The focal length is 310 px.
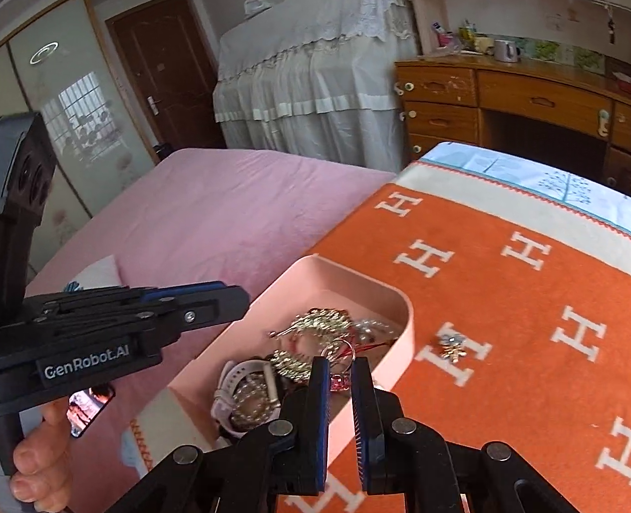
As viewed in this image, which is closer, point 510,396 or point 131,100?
point 510,396

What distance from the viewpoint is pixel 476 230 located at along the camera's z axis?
1.022 ft

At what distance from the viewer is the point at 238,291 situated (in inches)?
6.40

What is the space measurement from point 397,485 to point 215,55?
361.9 cm

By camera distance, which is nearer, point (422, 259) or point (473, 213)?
point (422, 259)

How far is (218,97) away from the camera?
204.7 centimetres

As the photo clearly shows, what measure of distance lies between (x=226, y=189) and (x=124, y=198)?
0.976 m

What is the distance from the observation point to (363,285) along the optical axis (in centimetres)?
25.4

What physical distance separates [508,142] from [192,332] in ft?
4.123

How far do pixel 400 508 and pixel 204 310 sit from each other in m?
0.173

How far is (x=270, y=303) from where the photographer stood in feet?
0.906

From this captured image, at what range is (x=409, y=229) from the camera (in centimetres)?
34.5

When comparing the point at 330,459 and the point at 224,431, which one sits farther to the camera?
the point at 224,431

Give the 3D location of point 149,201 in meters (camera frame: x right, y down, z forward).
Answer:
(-0.745, -0.264, 1.229)

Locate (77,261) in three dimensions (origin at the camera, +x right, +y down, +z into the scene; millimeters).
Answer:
(-1104, -18, 1107)

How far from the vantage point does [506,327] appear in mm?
216

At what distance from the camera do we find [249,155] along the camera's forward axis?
114.3 cm

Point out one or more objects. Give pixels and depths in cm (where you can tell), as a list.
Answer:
- white watch (225, 407): 21.7 cm
- orange H-patterned cloth (550, 374): 17.1 cm
- phone (89, 407): 46.2 cm
- gold leafy necklace (319, 322)
- thin silver hoop (335, 348)
- pink bed (204, 219): 85.0 cm
